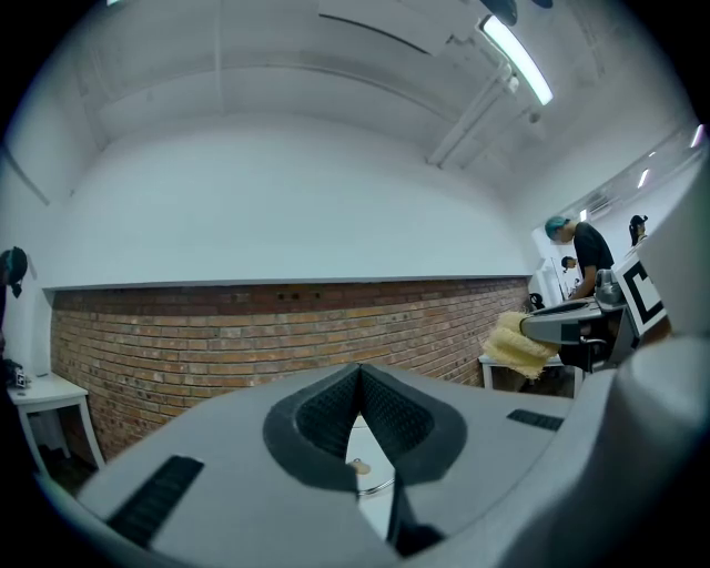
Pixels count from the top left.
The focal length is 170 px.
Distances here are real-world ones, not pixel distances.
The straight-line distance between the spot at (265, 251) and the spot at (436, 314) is 1137 millimetres.
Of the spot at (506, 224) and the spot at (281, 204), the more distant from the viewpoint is the spot at (506, 224).
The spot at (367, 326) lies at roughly 928 millimetres from the camera.
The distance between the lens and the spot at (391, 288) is 1056 millimetres.
